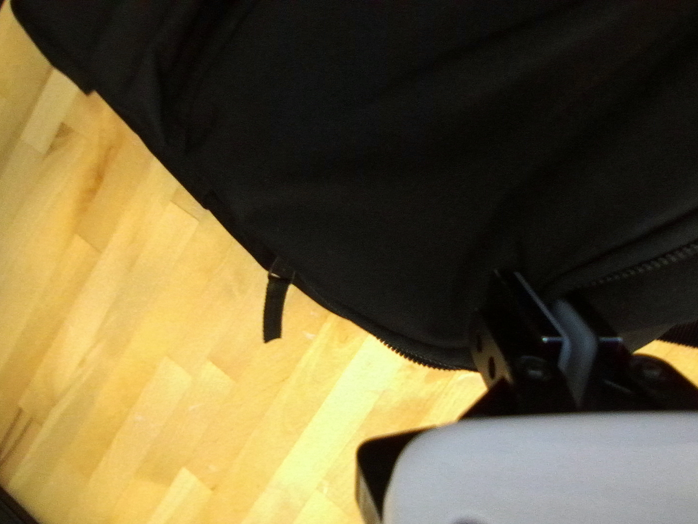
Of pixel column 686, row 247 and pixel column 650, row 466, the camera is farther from pixel column 686, row 247.
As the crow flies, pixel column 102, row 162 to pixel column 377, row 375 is 255 millimeters.
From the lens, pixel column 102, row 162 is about 374 millimeters away.
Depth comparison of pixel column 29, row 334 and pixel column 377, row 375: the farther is pixel column 29, row 334.
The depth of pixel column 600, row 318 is 131 millimeters.
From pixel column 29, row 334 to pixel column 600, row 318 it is 409 millimeters.
